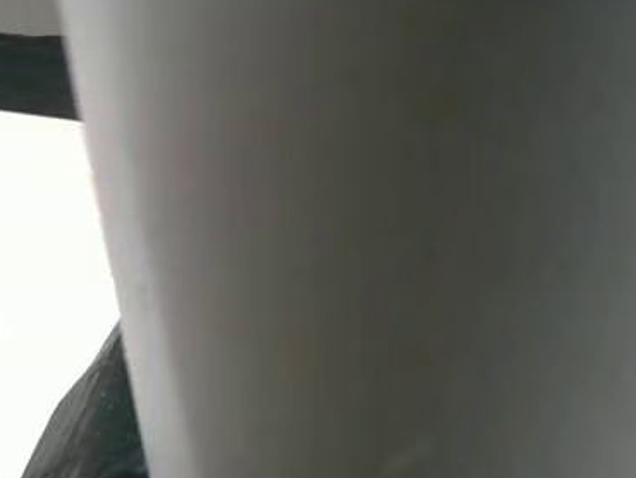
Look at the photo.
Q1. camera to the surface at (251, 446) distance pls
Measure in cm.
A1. 5.8 centimeters.

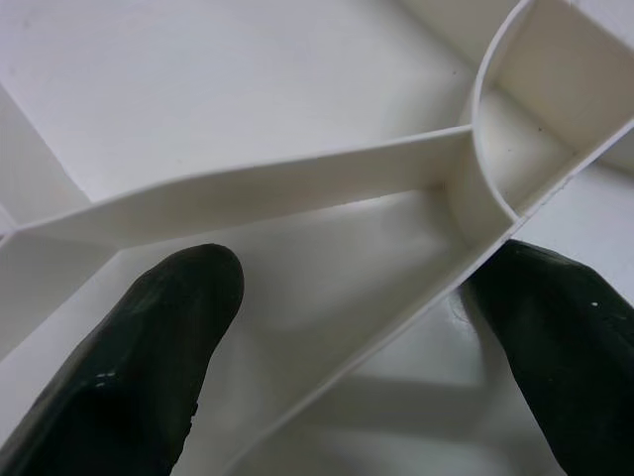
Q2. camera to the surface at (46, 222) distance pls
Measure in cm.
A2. 9.1 centimeters.

